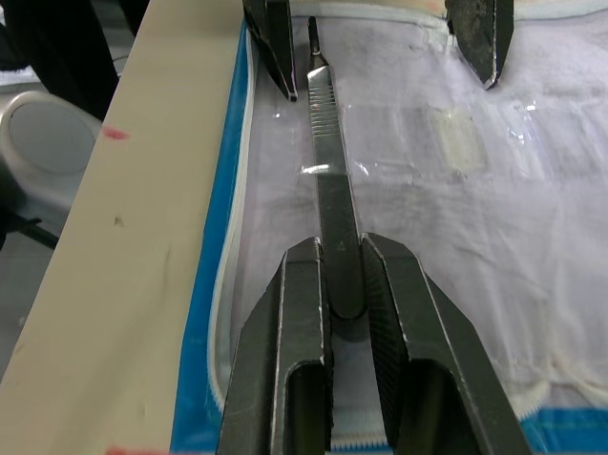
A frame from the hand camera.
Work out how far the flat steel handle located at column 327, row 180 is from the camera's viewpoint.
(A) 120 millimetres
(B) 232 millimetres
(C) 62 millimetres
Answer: A
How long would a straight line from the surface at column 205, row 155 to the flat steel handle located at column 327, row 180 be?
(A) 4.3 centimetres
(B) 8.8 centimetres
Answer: A
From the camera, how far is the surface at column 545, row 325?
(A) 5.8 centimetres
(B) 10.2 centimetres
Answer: B
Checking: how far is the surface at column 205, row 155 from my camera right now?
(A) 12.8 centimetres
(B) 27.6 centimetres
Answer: A
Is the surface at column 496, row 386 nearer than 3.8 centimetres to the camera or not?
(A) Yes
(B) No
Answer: B
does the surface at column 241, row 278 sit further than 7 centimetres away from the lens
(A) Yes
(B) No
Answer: A
